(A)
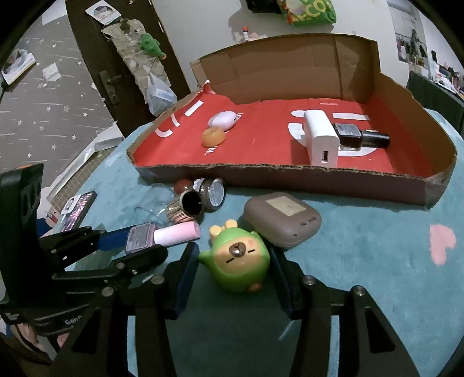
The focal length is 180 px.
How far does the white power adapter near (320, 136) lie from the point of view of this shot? around 0.127 meters
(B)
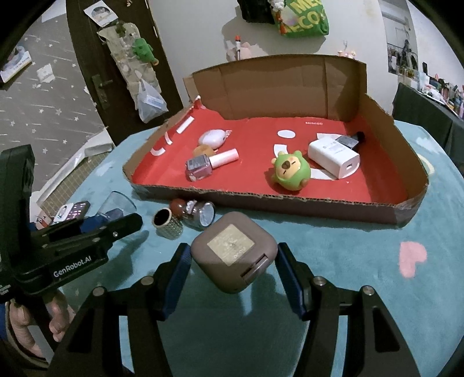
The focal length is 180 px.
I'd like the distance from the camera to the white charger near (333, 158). around 0.184 meters
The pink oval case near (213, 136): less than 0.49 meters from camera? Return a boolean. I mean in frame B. true
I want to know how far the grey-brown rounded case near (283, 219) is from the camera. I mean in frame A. around 0.102 meters
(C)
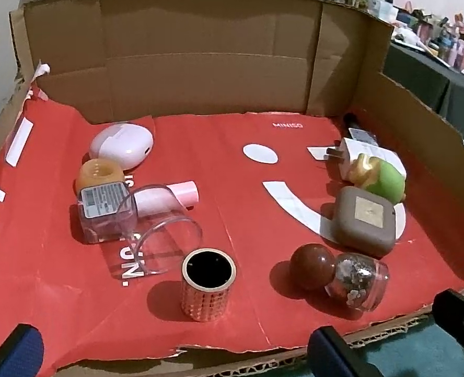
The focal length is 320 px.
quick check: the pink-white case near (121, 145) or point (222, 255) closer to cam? point (222, 255)
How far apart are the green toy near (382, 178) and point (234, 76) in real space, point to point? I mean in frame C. around 0.175 meters
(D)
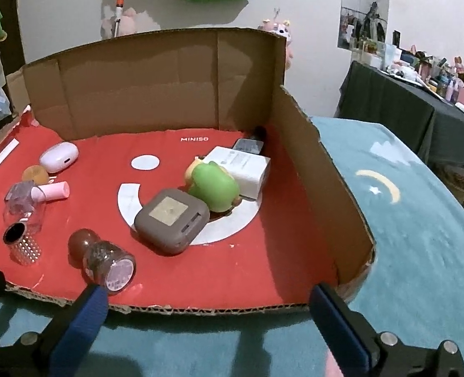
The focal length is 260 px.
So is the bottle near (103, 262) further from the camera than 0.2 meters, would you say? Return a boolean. false
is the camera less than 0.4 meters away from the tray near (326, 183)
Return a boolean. true
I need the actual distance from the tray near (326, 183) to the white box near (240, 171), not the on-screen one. around 0.085 meters
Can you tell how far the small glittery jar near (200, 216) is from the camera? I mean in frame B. around 0.178 meters
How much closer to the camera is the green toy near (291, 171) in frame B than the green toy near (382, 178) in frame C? 0.051 meters
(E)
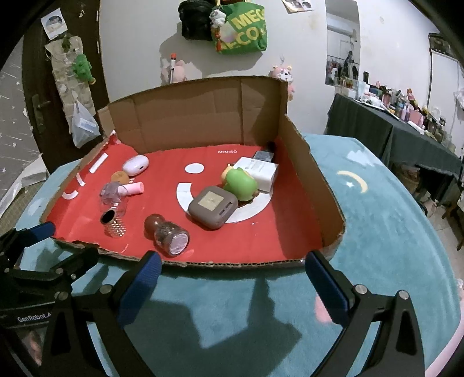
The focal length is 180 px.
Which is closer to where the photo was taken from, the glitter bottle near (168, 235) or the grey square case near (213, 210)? the glitter bottle
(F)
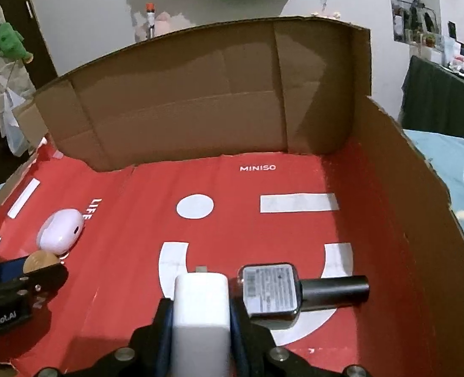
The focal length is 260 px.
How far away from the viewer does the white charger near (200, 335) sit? around 0.086 meters
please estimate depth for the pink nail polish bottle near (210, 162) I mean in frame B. around 0.248 meters
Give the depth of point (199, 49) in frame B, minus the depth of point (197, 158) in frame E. 0.691 meters
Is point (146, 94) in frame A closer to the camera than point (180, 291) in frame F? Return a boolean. false
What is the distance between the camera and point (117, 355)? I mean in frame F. around 0.062 meters
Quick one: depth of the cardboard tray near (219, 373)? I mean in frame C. around 0.101 meters
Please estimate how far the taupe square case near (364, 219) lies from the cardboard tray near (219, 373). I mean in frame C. around 0.151 meters
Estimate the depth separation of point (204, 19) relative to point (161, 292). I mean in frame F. around 0.838 meters
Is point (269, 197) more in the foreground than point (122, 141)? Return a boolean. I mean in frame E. true
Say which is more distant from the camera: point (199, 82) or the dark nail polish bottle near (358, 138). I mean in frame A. point (199, 82)
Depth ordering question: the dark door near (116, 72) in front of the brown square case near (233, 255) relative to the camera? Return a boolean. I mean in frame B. false
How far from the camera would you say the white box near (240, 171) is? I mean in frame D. around 0.224 meters
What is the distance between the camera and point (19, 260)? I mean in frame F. around 0.163 meters
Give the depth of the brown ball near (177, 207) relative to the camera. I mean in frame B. around 0.194 meters
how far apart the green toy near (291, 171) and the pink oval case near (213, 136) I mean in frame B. around 0.167 meters
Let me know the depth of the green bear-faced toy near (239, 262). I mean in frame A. around 0.096 meters
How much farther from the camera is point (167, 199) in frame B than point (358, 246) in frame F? 0.068 meters
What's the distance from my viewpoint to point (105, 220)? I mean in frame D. around 0.201 meters
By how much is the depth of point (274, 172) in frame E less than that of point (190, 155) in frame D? 0.061 meters
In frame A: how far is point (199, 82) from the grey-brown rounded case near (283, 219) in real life around 0.350 meters
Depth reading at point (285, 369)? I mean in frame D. around 0.120 meters
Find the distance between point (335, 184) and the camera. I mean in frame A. around 0.123 meters
